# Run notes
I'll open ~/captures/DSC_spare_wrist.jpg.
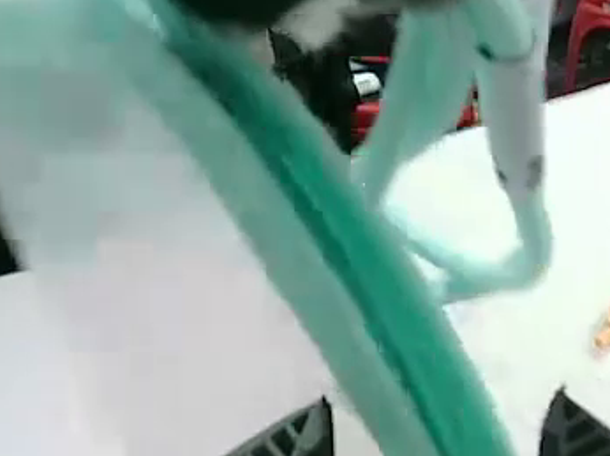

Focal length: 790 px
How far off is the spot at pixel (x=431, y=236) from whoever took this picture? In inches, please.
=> 17.9 inches
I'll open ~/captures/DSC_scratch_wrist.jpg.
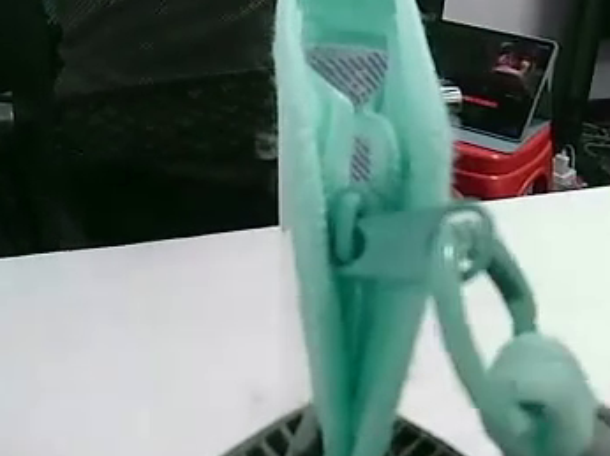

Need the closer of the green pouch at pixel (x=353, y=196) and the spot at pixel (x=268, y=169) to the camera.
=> The green pouch at pixel (x=353, y=196)
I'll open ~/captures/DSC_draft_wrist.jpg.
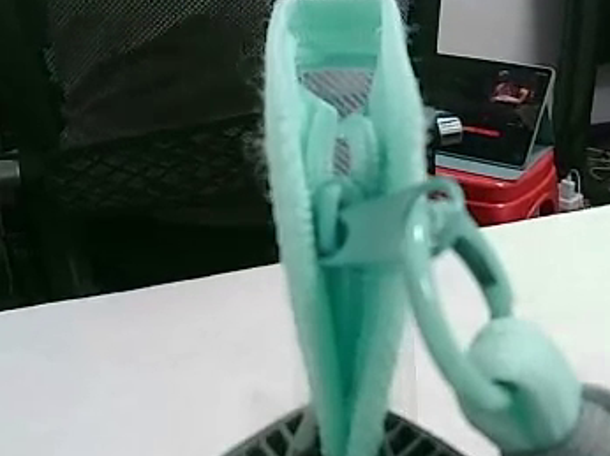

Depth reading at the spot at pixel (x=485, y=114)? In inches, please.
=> 56.9 inches
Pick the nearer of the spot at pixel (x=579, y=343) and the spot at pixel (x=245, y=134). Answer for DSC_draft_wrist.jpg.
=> The spot at pixel (x=579, y=343)
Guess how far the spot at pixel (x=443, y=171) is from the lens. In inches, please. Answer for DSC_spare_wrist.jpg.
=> 20.5 inches
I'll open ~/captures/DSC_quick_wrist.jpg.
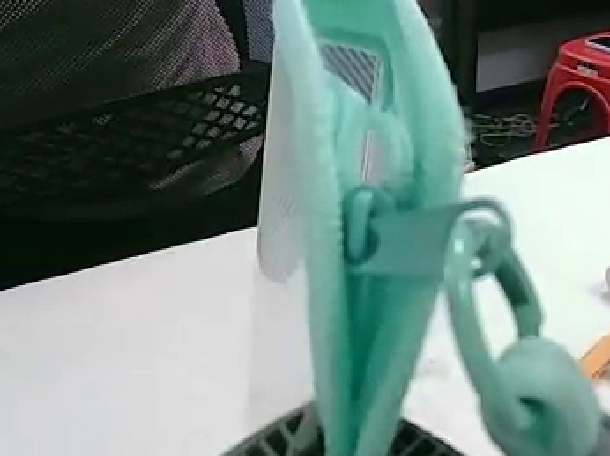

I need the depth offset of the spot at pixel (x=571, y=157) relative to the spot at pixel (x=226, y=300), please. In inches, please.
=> 5.0 inches
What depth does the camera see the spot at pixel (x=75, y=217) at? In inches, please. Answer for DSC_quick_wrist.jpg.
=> 35.3 inches
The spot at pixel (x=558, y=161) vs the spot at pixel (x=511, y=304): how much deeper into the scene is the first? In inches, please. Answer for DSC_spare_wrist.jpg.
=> 4.6 inches
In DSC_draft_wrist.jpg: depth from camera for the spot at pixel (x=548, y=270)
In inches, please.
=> 19.0 inches
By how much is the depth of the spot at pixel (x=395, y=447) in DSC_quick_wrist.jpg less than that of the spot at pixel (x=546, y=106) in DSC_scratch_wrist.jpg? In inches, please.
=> 52.5 inches
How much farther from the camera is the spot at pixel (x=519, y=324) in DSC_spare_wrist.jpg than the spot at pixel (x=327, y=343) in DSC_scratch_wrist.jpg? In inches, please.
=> 10.4 inches
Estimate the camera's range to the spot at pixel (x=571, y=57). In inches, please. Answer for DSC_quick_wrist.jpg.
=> 105.5 inches
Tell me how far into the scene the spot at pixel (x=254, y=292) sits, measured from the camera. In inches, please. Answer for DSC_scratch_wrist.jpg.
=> 17.9 inches
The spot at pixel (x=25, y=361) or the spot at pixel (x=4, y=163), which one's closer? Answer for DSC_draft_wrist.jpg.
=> The spot at pixel (x=25, y=361)
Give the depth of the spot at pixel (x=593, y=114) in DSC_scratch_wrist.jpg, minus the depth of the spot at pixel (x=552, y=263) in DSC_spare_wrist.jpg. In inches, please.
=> 92.0 inches
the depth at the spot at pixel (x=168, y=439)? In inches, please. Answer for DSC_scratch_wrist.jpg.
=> 14.0 inches
